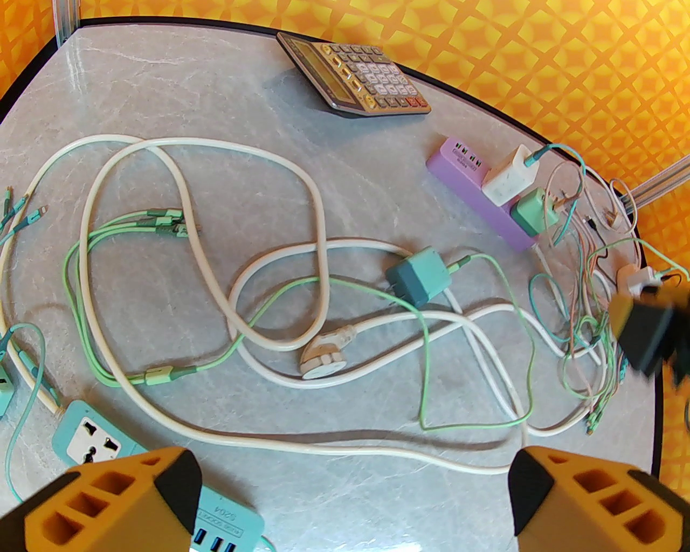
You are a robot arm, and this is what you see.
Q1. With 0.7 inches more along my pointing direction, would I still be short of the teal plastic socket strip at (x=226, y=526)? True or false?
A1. true

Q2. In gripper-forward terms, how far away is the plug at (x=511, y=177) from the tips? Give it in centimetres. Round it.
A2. Approximately 29 centimetres.

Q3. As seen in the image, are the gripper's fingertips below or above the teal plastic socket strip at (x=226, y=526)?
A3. The gripper's fingertips appear above the teal plastic socket strip at (x=226, y=526) in the image.

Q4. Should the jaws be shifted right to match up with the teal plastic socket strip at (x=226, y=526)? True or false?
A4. false

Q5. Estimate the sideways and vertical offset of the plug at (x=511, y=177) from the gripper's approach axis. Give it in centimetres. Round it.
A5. Shift 19 centimetres right and 3 centimetres up.

